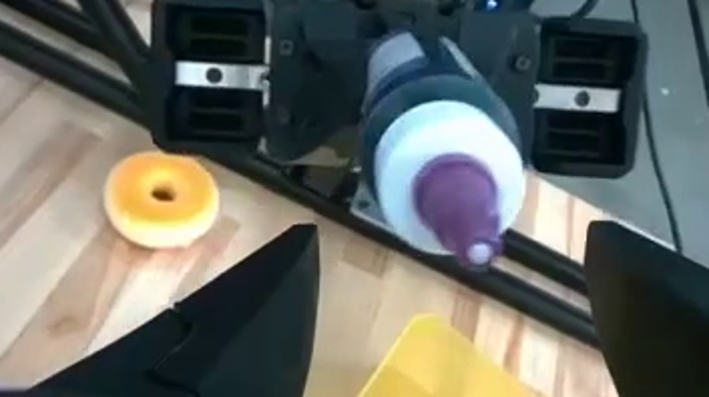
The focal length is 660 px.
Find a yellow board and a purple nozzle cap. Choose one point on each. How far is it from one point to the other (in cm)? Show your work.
Yellow board: at (438, 391), depth ≈ 50.9 cm
Purple nozzle cap: at (456, 191), depth ≈ 10.8 cm
Difference across the image ≈ 18.4 cm
Depth difference = 50.9 - 10.8 = 40.1 cm
Distance = sqrt(difference across the image^2 + depth difference^2) = sqrt(18.4^2 + 40.1^2) = 44.1 cm
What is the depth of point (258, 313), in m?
0.073
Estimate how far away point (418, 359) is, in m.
0.518
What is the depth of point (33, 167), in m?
0.492
